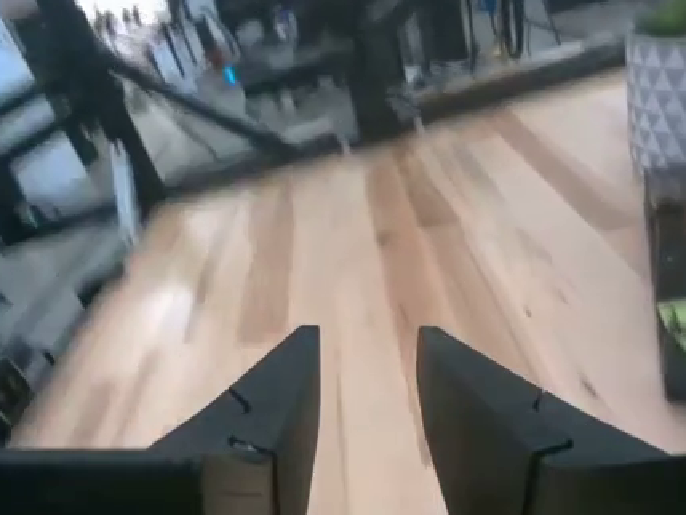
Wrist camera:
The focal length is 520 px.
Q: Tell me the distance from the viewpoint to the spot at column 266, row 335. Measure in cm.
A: Roughly 43.2 cm from the viewpoint.
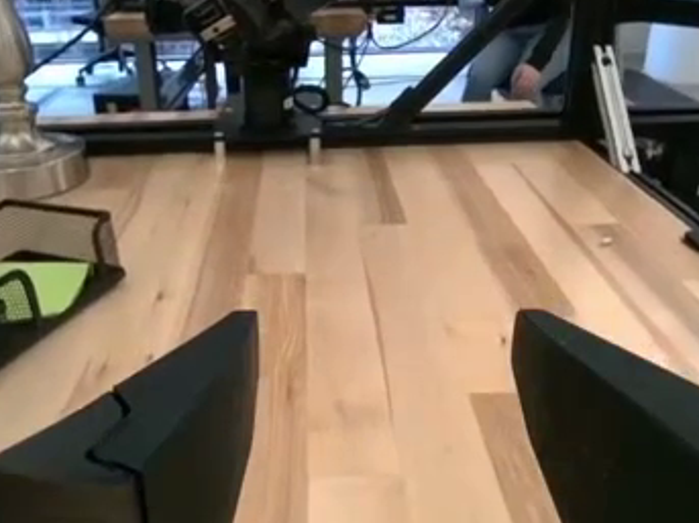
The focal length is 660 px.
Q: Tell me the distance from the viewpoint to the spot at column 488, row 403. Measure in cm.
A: Roughly 35.9 cm from the viewpoint.
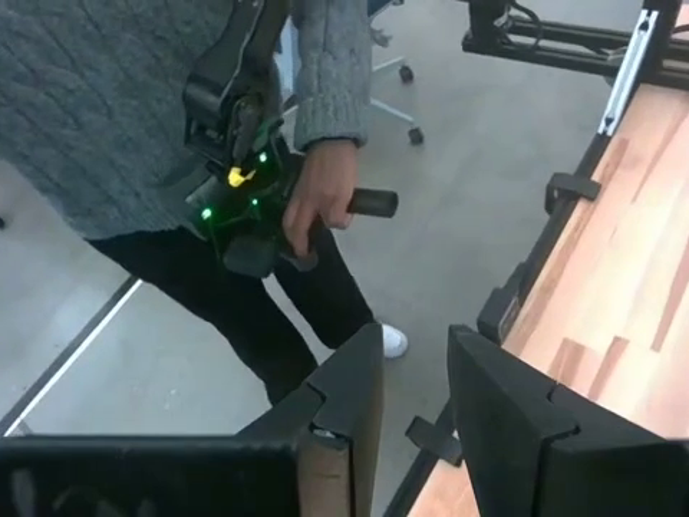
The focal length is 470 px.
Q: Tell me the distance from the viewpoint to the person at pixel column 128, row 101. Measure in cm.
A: Roughly 44.4 cm from the viewpoint.
